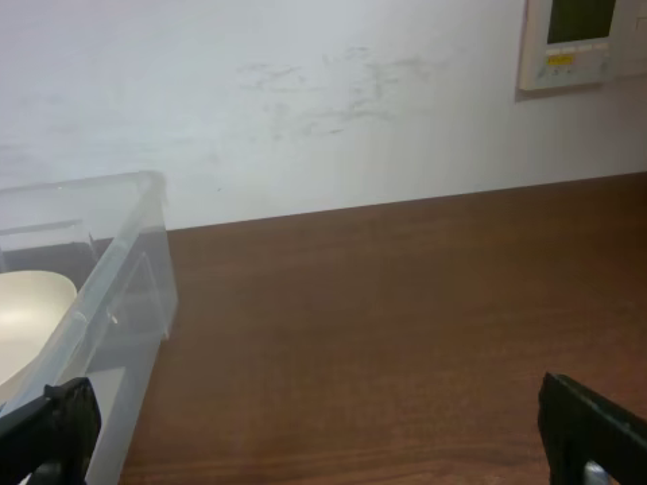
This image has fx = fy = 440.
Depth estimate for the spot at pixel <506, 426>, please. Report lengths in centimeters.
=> 30.0cm from the camera.
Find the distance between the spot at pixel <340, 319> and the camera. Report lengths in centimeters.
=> The camera is 41.4cm from the spot at pixel <340, 319>.
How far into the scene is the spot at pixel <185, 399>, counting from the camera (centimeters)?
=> Roughly 34.1cm from the viewpoint.
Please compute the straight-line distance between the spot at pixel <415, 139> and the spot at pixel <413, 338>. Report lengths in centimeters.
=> roughly 31.8cm
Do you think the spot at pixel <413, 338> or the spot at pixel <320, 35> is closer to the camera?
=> That's the spot at pixel <413, 338>.
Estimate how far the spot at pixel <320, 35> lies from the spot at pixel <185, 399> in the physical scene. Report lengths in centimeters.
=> My estimate is 43.2cm.
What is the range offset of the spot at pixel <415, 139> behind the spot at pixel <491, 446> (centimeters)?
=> Approximately 31.6cm.
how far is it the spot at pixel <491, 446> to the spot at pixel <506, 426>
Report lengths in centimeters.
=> About 2.1cm.
